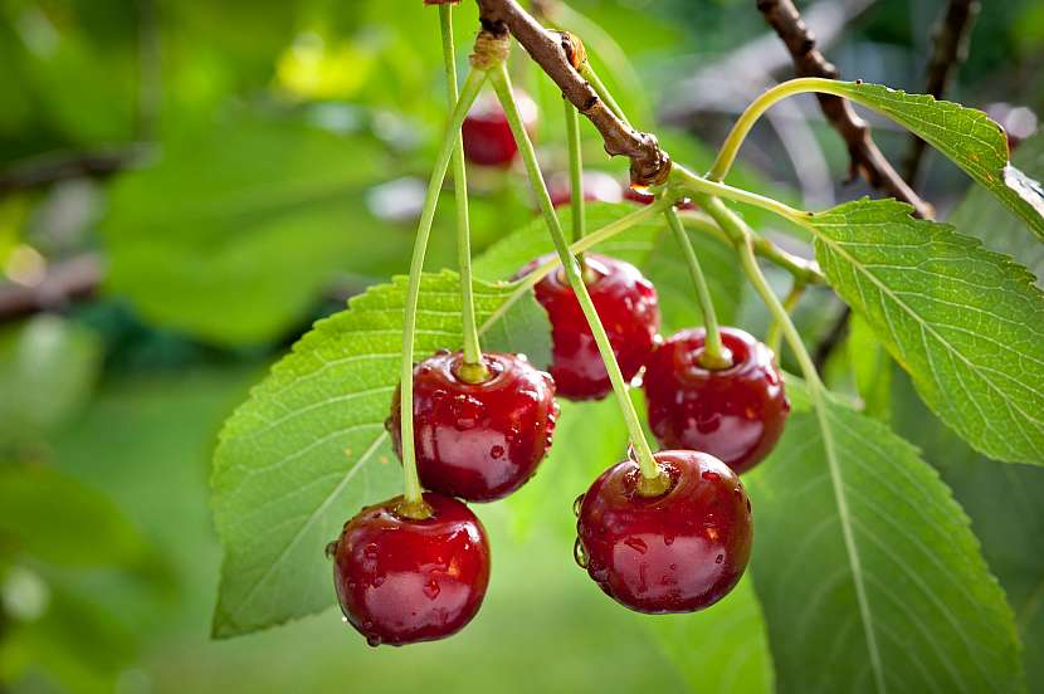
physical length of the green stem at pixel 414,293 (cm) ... 5.5
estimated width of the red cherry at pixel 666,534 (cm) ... 2.2
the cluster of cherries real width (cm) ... 6.1
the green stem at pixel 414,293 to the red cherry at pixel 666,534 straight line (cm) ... 4.4
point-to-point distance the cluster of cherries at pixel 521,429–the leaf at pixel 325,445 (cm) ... 4.0
